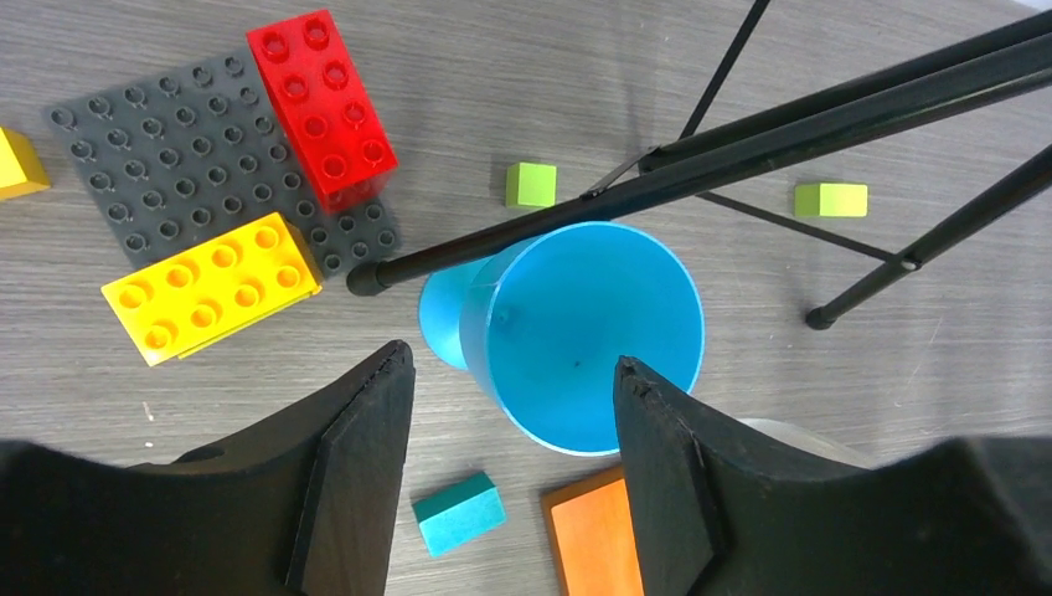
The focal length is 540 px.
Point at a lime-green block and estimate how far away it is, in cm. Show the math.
Pixel: (826, 199)
Edges: (795, 199), (866, 199)
Size in pixels = 866 − 795 = 71 px
Actual size ≈ 5.5 cm
Distance = focal length × actual size / size in pixels = 540 × 5.5 / 71 = 41.8 cm
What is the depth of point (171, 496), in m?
0.04
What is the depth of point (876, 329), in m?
0.47
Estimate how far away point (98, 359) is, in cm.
27.1
